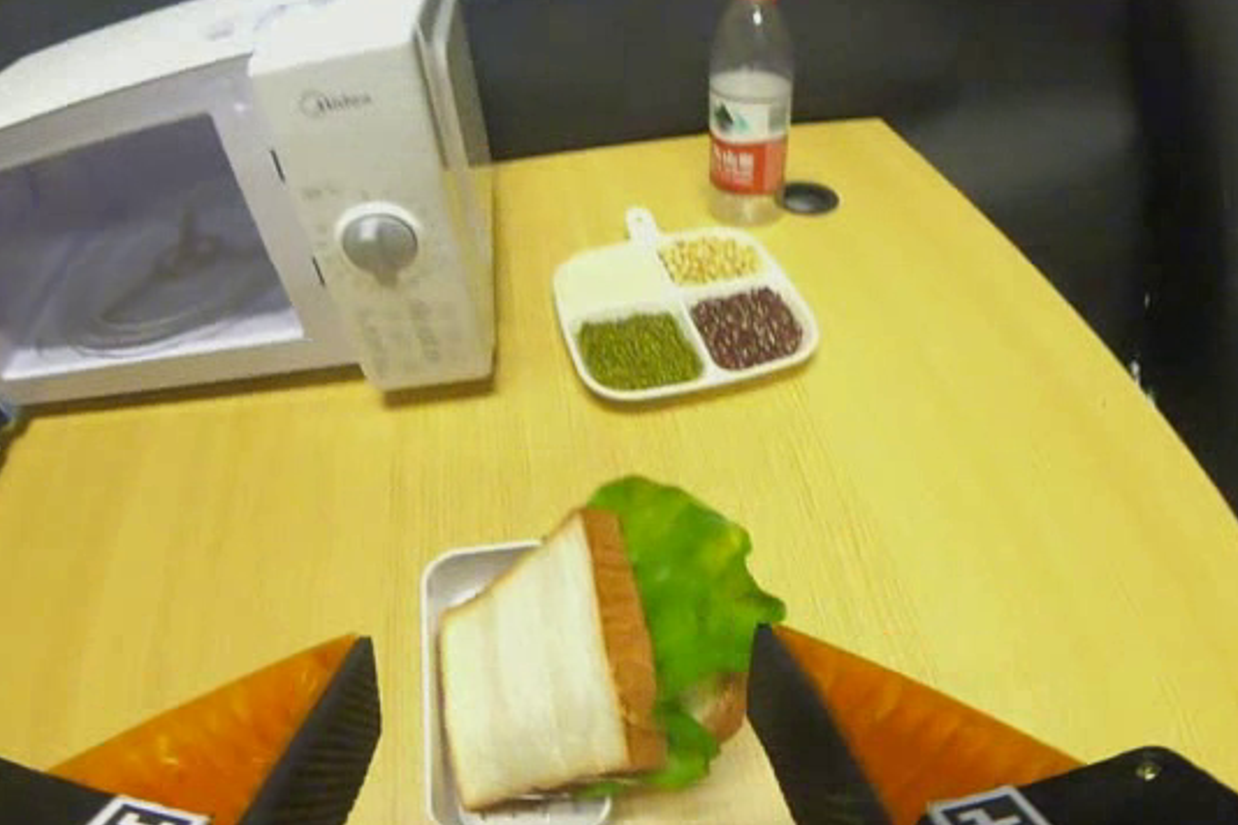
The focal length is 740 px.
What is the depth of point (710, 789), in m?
0.250
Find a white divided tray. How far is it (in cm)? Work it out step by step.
Pixel: (615, 281)
Endpoints: (562, 327), (782, 272)
Apparent size = √((782 − 562)² + (327 − 272)²) = 227 px
Actual size ≈ 15.7 cm
Distance from the camera = focal length × actual size ÷ apparent size = 740 × 15.7 ÷ 227 = 51.2 cm
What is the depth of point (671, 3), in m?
0.610
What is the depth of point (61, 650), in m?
0.331
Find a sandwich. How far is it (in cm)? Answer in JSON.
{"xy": [636, 687], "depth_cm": 20.9}
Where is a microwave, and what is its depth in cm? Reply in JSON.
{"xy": [184, 212], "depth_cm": 56.5}
